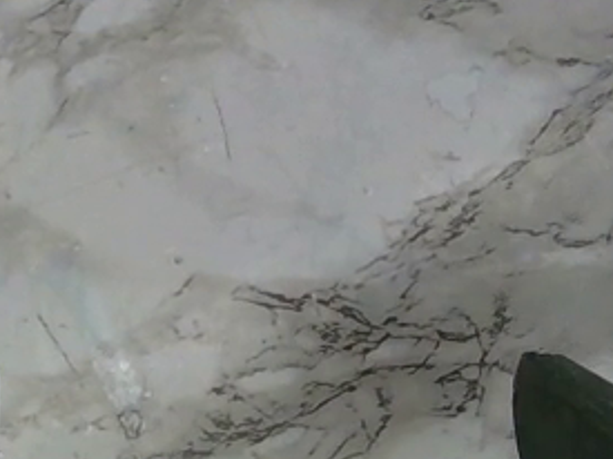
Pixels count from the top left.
Measure the spot at (85, 279) to the spot at (208, 364), straight line. Report lengths in inches. Leave out the unit.
=> 1.8
How much distance lies between the spot at (594, 328) and the spot at (219, 366), point to point? Report lengths in inches. Leave out the unit.
=> 4.2
For this image, determine the depth of the spot at (471, 123). Report lengths in inches. Leave out the unit.
=> 10.0
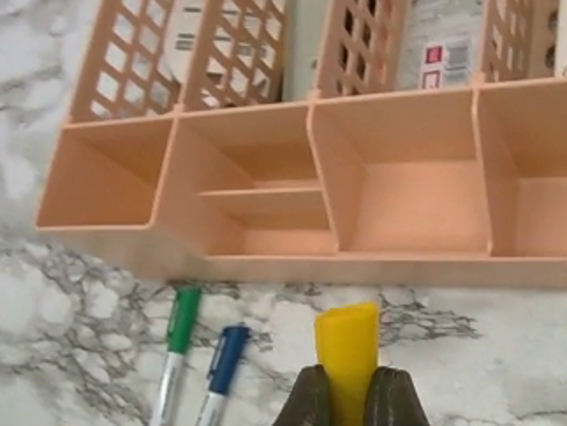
Measure the spot at (36, 349) to the spot at (286, 90), straight line. Report lengths in inches. Leave out the unit.
=> 9.8
How much distance lies between the spot at (504, 349) and the spot at (414, 190), point to point? Report lengths in inches. Leave out the unit.
=> 3.7
For this image, determine the depth of the spot at (414, 190). Report lengths in inches. Leave out the unit.
=> 14.3
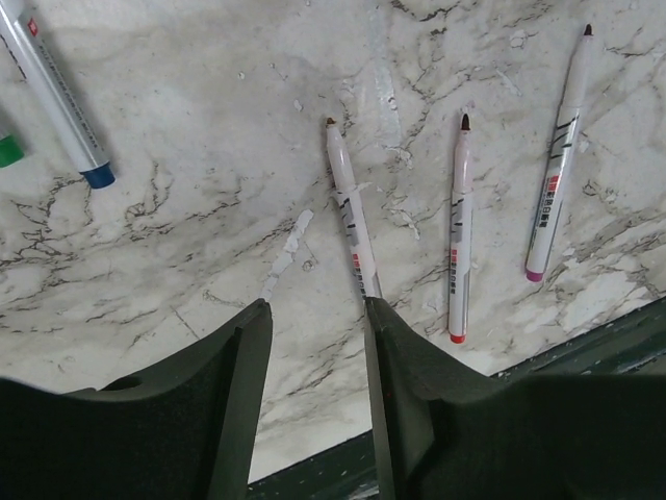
Measure the spot at (120, 207) to the spot at (177, 190), straight line. Report lengths in inches. Leave out the unit.
=> 0.9
How much distance lies between the spot at (306, 210) and the spot at (401, 263), point to point? Report lengths in inches. Leave out the unit.
=> 2.4
For this image, determine the depth of the spot at (306, 210). Report lengths in inches. Leave out the unit.
=> 7.3
